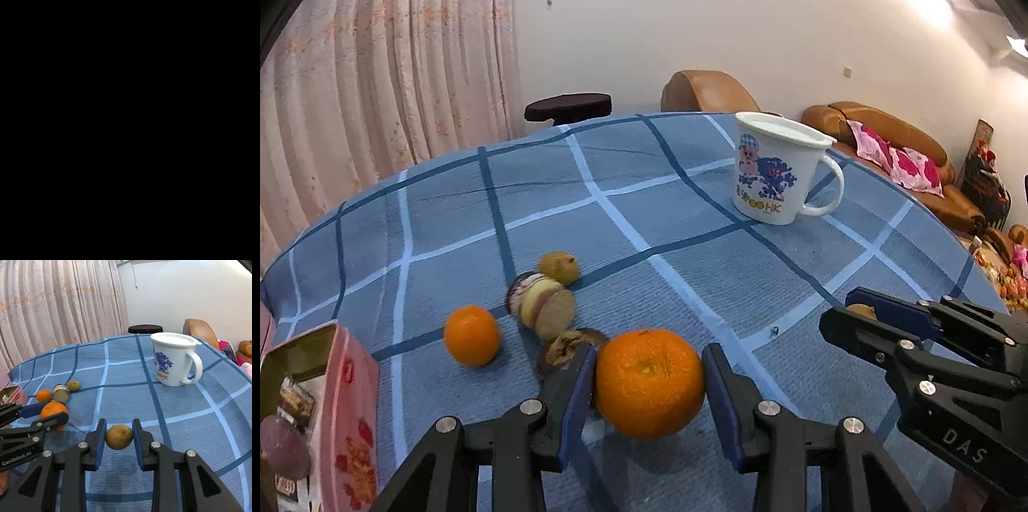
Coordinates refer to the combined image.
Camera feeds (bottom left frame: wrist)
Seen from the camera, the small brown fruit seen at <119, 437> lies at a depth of 3.9 inches.
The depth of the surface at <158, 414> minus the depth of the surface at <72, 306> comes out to -38.2 inches.
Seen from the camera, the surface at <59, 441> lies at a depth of 5.9 inches.
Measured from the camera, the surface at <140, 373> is 11.3 inches away.
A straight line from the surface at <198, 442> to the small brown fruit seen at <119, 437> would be 4.5 inches long.
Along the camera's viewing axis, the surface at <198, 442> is 5.1 inches out.
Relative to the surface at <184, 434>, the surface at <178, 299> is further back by 59.8 inches.
